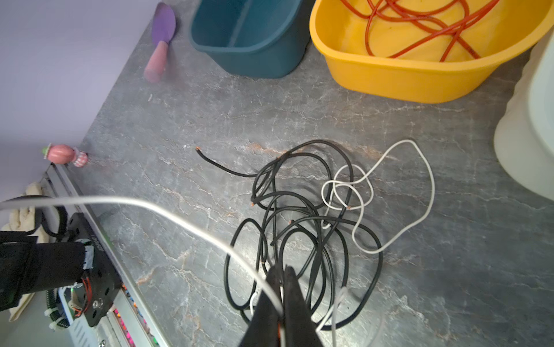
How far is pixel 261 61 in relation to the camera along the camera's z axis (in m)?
0.228

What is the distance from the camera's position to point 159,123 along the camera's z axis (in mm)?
352

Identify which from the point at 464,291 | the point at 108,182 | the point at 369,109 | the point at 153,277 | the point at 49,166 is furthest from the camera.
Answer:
the point at 49,166

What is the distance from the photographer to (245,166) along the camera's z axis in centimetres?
25.5

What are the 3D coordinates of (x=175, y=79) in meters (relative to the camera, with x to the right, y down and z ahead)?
(-0.197, -0.154, 0.365)

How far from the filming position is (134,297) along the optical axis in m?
0.278

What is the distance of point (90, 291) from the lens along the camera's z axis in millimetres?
296

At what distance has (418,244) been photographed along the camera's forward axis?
0.165 m

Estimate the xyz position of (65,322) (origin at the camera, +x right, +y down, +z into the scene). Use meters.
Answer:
(-0.357, 0.241, 0.322)

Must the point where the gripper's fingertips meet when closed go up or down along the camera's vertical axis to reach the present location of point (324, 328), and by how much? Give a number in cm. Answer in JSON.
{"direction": "down", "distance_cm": 8.6}

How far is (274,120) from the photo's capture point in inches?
10.00

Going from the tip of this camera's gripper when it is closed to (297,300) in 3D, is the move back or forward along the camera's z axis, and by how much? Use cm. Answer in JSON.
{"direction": "back", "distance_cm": 2.4}

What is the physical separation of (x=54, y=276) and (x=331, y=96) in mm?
438

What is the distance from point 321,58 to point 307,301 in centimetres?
25.6

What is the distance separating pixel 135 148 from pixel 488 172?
1.609ft

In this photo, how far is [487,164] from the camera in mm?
160

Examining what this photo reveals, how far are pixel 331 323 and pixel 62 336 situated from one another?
1.427 ft

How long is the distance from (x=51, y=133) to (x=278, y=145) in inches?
22.24

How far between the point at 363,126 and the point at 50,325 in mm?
554

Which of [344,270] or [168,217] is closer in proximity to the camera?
[344,270]

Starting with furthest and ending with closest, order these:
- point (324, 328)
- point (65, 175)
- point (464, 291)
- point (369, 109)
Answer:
point (65, 175) → point (369, 109) → point (324, 328) → point (464, 291)

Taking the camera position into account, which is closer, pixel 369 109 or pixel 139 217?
pixel 369 109

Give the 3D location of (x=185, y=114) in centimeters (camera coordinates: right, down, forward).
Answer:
(-16.0, -8.3, 32.9)

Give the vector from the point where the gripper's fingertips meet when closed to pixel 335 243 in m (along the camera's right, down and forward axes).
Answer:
(0.055, 0.019, 0.097)

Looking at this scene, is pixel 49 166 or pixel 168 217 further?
pixel 49 166

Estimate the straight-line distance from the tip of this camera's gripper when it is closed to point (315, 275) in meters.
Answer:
0.102

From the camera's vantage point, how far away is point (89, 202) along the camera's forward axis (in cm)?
36.8
